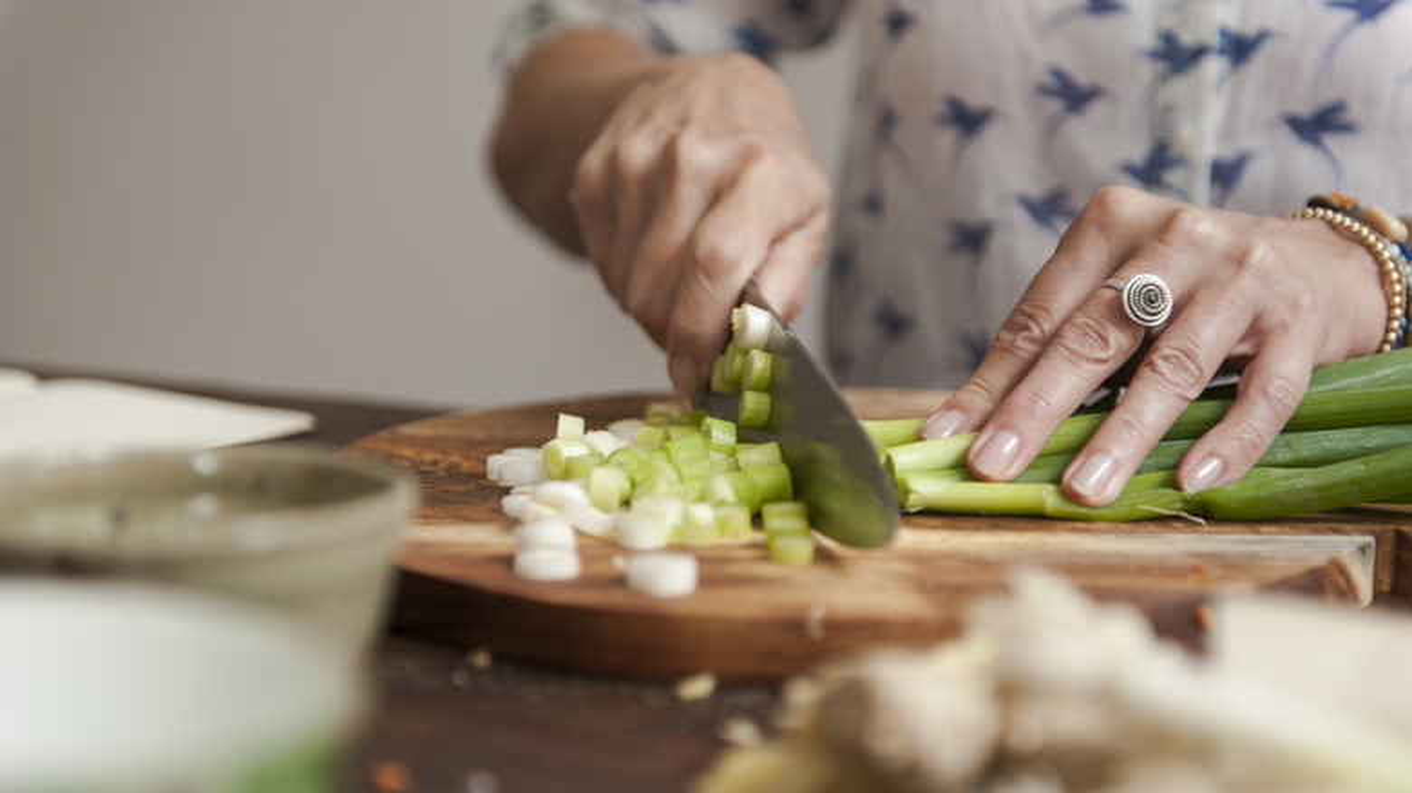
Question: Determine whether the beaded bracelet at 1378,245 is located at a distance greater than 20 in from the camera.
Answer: Yep

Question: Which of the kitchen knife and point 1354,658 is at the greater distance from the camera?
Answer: The kitchen knife is farther.

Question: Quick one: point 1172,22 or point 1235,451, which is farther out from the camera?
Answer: point 1172,22

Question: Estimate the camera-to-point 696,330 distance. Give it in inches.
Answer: The camera is 30.8 in from point 696,330.

